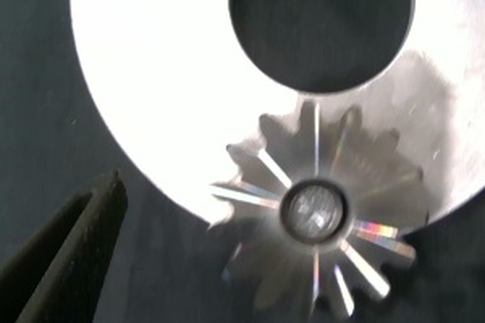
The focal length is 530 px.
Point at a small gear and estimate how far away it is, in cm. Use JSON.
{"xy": [328, 194], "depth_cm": 12.3}
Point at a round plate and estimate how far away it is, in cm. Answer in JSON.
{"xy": [463, 91], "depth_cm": 14.6}
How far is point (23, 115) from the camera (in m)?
0.157
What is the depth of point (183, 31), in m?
0.145
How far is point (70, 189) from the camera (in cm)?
16.1
